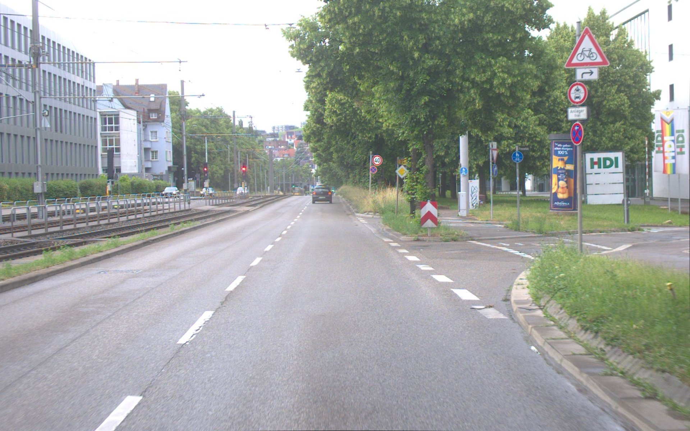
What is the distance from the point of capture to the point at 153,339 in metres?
12.5

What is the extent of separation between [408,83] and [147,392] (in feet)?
95.6

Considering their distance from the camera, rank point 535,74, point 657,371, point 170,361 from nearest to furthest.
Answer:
point 657,371 → point 170,361 → point 535,74

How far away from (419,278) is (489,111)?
22616 millimetres

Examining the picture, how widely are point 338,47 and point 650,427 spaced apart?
1255 inches

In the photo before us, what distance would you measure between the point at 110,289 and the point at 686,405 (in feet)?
39.3

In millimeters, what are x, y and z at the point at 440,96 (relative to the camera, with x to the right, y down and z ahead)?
(2978, -3493, 37623)

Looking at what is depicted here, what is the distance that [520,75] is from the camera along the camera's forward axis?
37255 millimetres

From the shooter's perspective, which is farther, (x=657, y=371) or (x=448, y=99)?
(x=448, y=99)

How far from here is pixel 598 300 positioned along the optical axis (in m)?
13.5

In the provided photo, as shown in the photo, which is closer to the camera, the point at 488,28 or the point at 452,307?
the point at 452,307

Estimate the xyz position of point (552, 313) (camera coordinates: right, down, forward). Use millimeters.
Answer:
(2376, 1149, 13933)

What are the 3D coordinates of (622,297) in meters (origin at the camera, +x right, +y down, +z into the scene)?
(3.03, 0.93, 13.34)

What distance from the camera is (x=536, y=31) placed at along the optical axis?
37.4 m

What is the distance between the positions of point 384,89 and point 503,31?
6549 mm

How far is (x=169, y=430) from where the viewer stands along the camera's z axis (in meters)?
8.06

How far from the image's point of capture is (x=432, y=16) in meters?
37.1

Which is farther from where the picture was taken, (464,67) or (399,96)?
(399,96)

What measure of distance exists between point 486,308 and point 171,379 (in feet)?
22.0

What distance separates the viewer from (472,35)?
122 ft

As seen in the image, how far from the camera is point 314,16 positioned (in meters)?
39.7

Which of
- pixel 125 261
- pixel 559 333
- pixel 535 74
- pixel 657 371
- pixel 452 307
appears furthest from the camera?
pixel 535 74

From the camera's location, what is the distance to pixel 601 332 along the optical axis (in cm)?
1136
